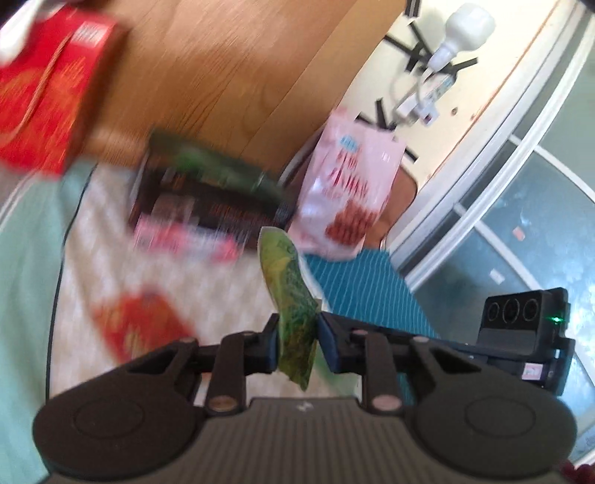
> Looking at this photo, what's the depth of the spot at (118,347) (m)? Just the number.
0.16
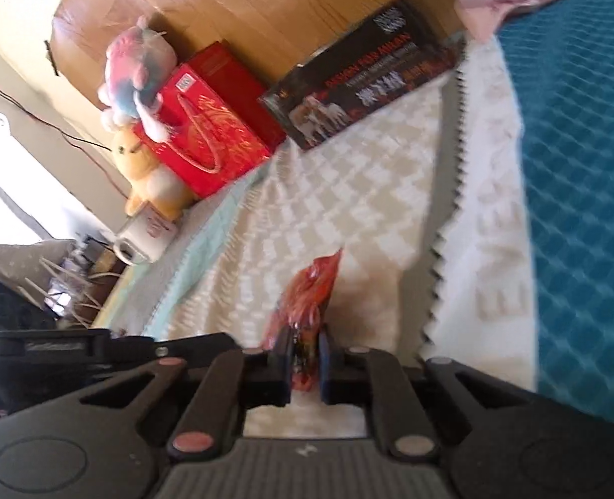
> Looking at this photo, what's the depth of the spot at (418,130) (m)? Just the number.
0.25
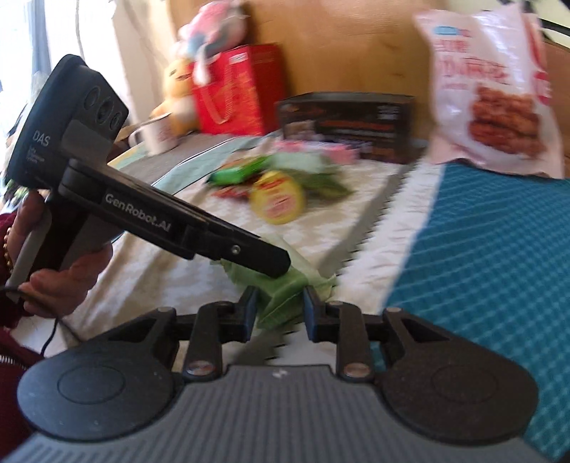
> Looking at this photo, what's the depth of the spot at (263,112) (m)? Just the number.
0.51
